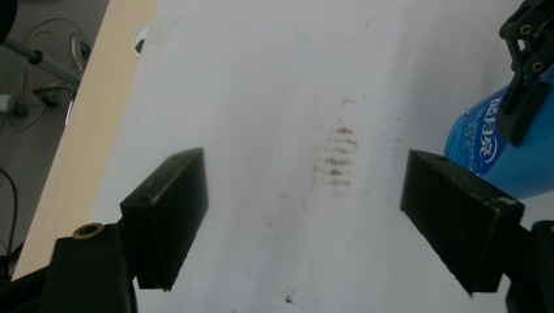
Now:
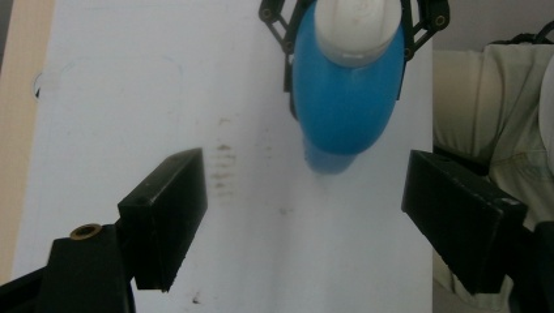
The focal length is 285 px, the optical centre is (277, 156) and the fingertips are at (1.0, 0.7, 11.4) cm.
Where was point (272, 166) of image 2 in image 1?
[400, 159]
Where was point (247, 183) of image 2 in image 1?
[368, 174]
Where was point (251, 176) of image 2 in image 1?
[374, 168]
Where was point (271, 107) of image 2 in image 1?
[406, 93]
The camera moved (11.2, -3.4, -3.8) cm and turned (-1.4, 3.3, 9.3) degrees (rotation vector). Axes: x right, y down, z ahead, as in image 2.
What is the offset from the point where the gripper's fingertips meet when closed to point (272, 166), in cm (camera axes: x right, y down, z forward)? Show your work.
Match in image 1: (400, 159)
Lens distortion: small
Without the rotation = (400, 159) rotated by (1.4, -3.3, -9.3) degrees = (379, 134)
Parallax in x = 379 - 272 = 107 px
Pixels from centre = 379 - 277 = 102 px
Depth = (focal length · move right - pixels from centre · move ahead) / parallax = (285 · 11.2 - 102 · (-3.8)) / 107 = (3192 - (-387.6)) / 107 = 3579.6 / 107 = 33.5 cm
Right of the camera = (x - centre x) · depth / focal length = (272 - 277) · 33.5 / 285 = -0.6 cm
Down from the camera = (y - centre y) · depth / focal length = (166 - 156) · 33.5 / 285 = 1.2 cm
From the fingertips = (right, down, depth) - fingertips = (-0.6, 1.2, 33.5) - (1.0, 0.7, 11.4) = (-1.6, 0.5, 22.1) cm
Would closing now pinch that exact spot? no
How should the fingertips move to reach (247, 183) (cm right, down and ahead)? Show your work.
Match in image 1: (368, 174)
Lens distortion: small
Without the rotation = (368, 174) rotated by (1.4, -3.3, -9.3) degrees = (351, 153)
Parallax in x = 351 - 247 = 104 px
Pixels from centre = 351 - 277 = 74 px
Depth = (focal length · move right - pixels from centre · move ahead) / parallax = (285 · 11.2 - 74 · (-3.8)) / 104 = (3192 - (-281.2)) / 104 = 3473.2 / 104 = 33.4 cm
Right of the camera = (x - centre x) · depth / focal length = (247 - 277) · 33.4 / 285 = -3.5 cm
Down from the camera = (y - centre y) · depth / focal length = (183 - 156) · 33.4 / 285 = 3.2 cm
From the fingertips = (right, down, depth) - fingertips = (-3.5, 3.2, 33.4) - (1.0, 0.7, 11.4) = (-4.5, 2.5, 22.0) cm
Would closing now pinch that exact spot? no
